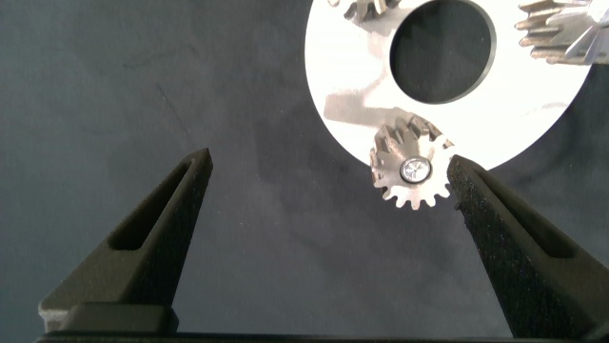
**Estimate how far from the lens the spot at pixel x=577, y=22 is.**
Approximately 0.12 m.

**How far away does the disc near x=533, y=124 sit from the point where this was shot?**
Approximately 0.16 m.

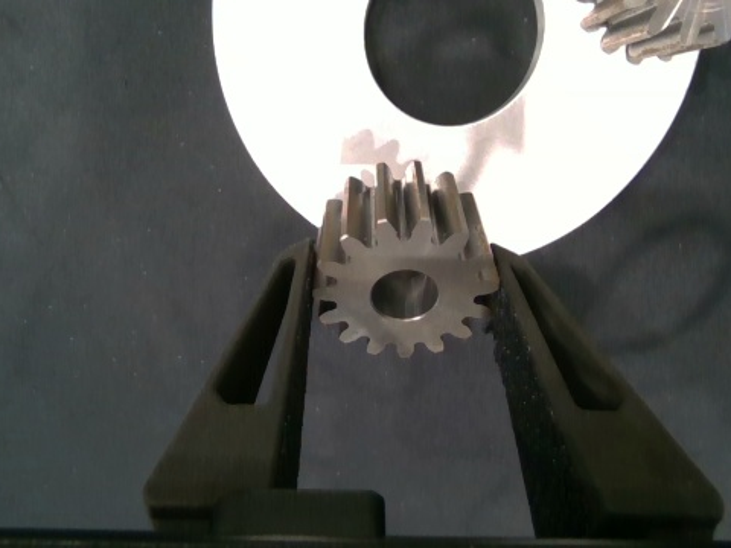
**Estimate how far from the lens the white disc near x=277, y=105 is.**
Approximately 0.15 m.

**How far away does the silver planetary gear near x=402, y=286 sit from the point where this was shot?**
Approximately 0.12 m.

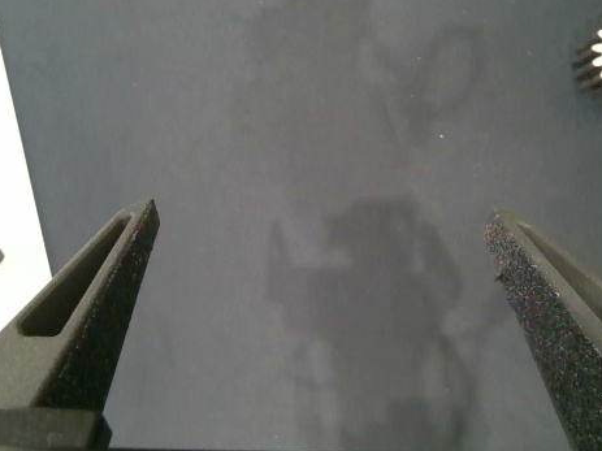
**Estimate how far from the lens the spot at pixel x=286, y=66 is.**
Approximately 0.30 m.

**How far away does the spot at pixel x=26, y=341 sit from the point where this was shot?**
Approximately 0.07 m.

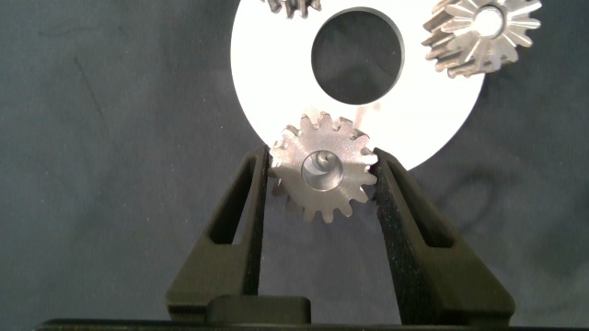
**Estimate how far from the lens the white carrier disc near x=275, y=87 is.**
Approximately 0.16 m.

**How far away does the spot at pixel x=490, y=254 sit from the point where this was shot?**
Approximately 0.19 m.

